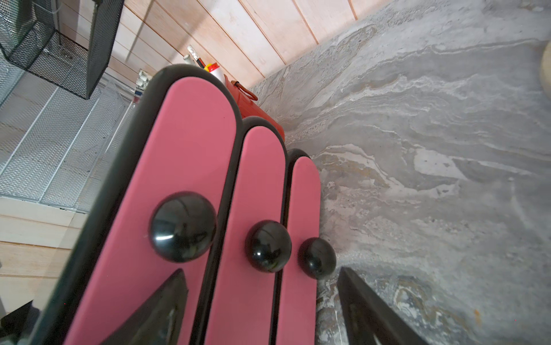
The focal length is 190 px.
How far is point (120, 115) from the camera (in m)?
0.564
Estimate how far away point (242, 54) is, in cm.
42.9
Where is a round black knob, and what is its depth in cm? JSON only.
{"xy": [182, 228], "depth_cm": 7.9}
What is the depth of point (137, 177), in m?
0.080
